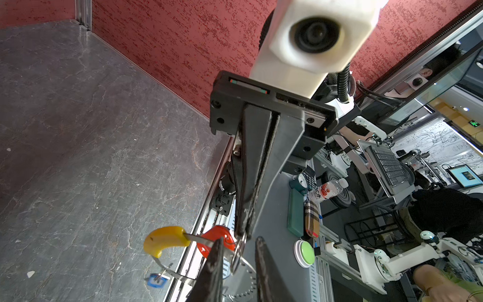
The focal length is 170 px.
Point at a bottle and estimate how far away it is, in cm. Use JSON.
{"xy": [331, 188], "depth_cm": 77.8}
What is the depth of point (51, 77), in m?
0.47
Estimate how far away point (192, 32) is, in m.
0.62
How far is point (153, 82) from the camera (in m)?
0.69
